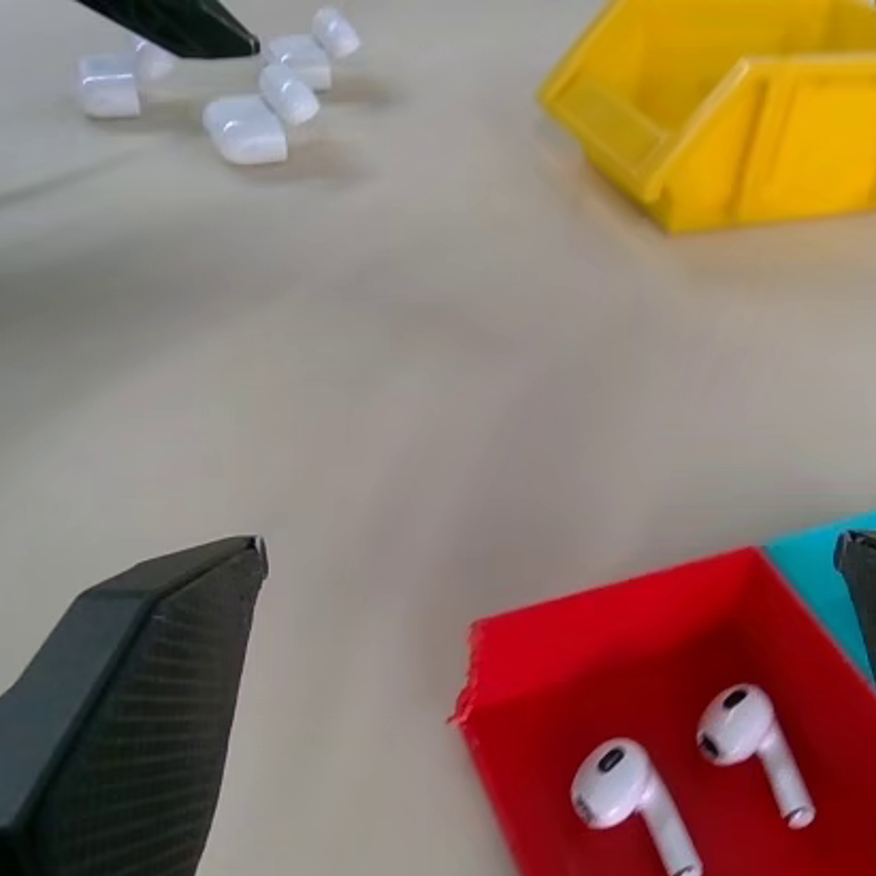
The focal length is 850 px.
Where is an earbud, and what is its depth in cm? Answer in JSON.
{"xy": [736, 730], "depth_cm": 19.5}
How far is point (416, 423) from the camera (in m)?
0.292
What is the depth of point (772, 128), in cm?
37.6
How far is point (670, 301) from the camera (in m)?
0.371
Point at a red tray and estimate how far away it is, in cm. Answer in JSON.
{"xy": [627, 659], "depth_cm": 21.7}
